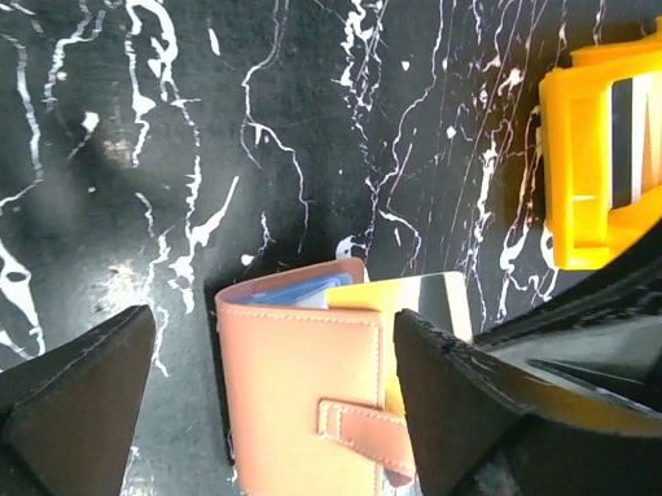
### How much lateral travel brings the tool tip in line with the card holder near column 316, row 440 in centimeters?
2 centimeters right

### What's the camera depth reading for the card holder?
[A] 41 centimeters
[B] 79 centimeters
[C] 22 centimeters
C

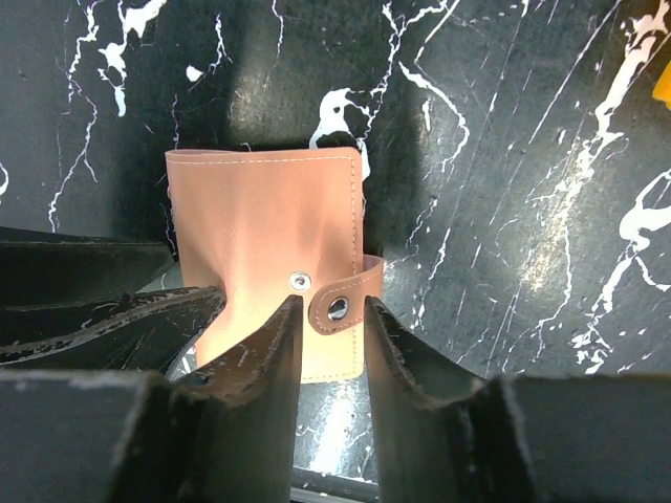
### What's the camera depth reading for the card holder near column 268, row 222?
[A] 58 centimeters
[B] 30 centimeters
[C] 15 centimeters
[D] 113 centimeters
C

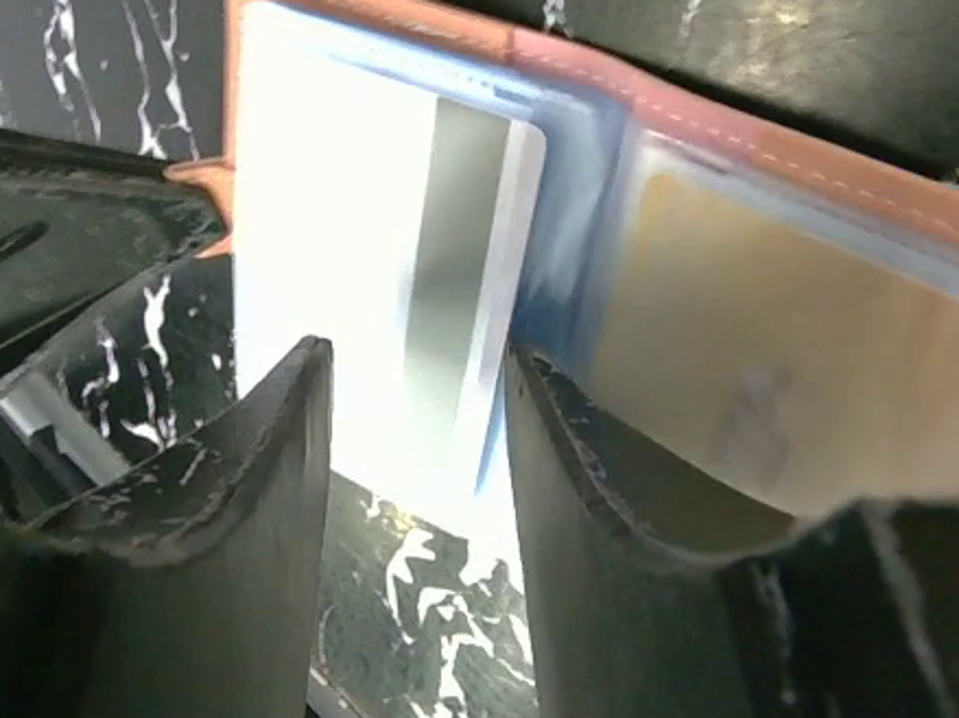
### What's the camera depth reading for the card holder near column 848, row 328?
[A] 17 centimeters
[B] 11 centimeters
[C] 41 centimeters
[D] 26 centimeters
B

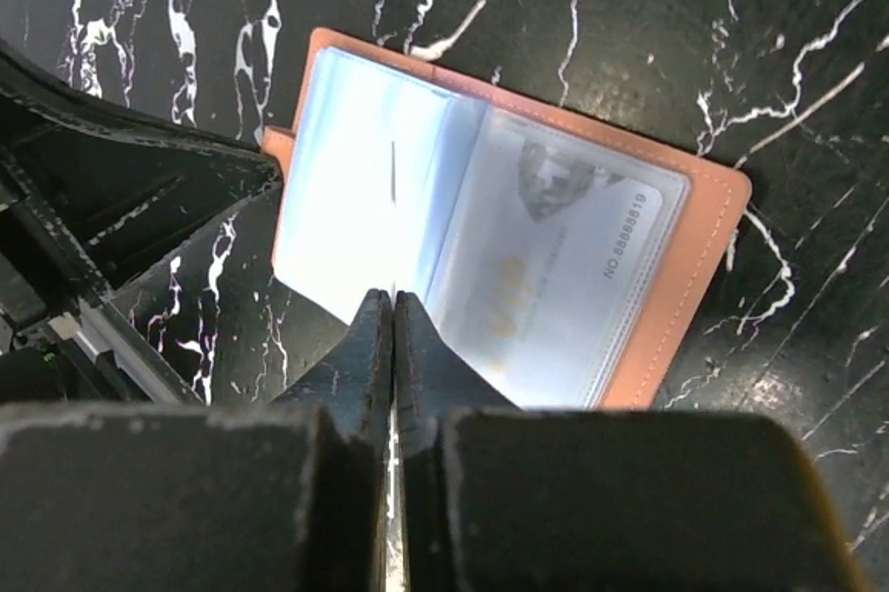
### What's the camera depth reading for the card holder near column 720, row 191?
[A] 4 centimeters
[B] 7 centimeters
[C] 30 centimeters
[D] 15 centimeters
D

